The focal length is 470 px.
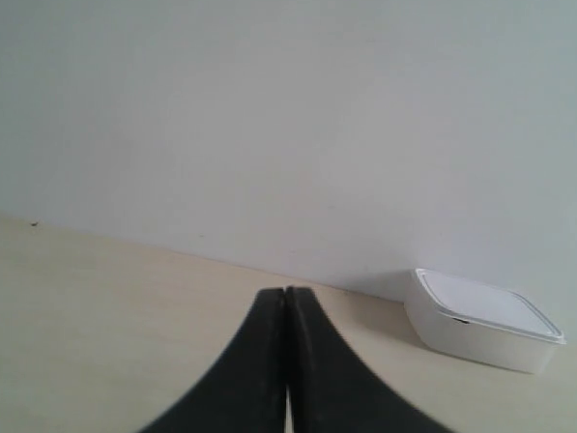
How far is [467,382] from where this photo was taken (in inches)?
23.39

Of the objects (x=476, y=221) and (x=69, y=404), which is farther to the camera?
(x=476, y=221)

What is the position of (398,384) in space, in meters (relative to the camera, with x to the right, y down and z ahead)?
(0.123, 0.187, 0.548)

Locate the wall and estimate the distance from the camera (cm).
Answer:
(281,121), 63.9 cm

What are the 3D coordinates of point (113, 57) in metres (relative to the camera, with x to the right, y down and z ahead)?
(-0.222, -0.202, 0.596)

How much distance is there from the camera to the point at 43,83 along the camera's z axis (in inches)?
23.81

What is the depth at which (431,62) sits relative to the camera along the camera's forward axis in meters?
0.618

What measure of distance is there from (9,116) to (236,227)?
33.4 cm

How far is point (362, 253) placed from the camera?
723mm

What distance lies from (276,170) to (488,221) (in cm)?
32.3

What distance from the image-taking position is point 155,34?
588 millimetres

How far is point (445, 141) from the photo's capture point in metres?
0.662

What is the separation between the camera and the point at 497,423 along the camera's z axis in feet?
1.744

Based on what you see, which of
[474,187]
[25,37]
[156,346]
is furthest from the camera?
[474,187]

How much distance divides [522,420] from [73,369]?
476 mm

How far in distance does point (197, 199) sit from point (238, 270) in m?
0.121

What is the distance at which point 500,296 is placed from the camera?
0.723m

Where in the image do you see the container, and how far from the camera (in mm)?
[479, 320], 609 mm

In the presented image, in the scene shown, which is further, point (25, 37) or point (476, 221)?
point (476, 221)
